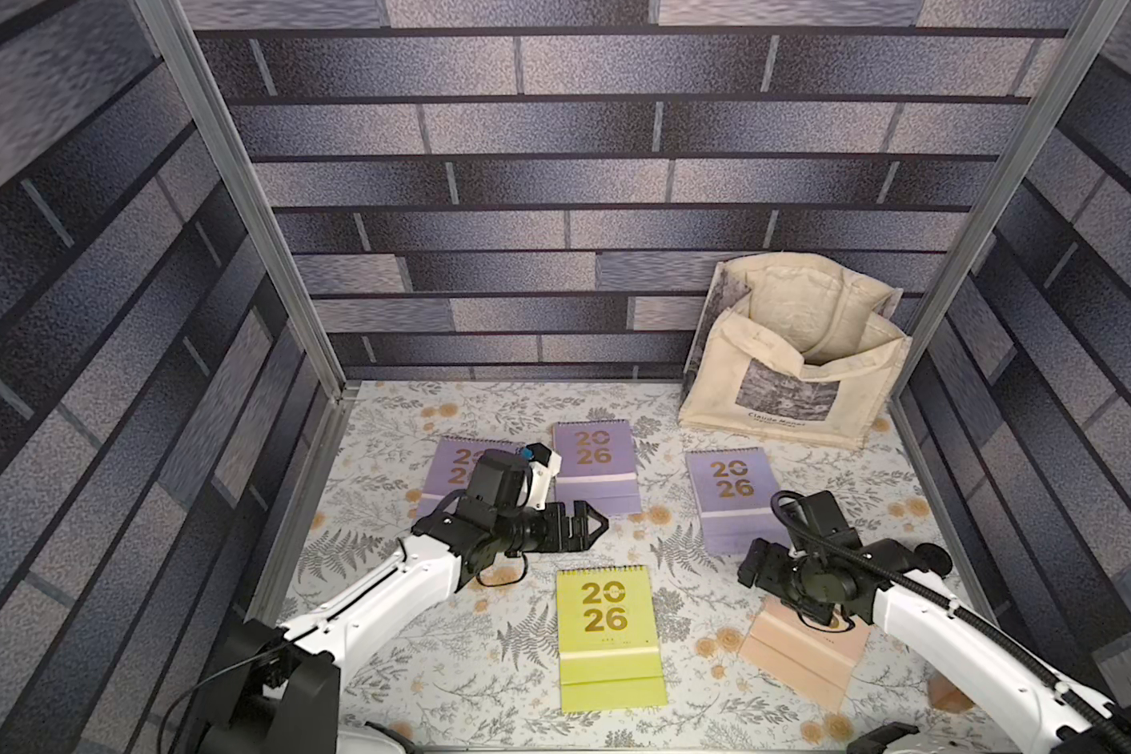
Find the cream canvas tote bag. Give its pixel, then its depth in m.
(799, 345), 1.151 m
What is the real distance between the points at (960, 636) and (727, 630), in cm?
42.8
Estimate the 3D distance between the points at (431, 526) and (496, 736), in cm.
36.9
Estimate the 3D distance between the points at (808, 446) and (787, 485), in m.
0.108
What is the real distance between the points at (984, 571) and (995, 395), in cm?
29.6
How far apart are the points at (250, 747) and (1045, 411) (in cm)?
105.1
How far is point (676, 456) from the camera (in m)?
1.116
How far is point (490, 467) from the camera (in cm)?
67.0
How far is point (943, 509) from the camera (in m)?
1.099
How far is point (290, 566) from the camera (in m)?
0.981
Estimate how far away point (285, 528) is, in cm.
107.4
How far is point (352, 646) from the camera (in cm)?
46.7
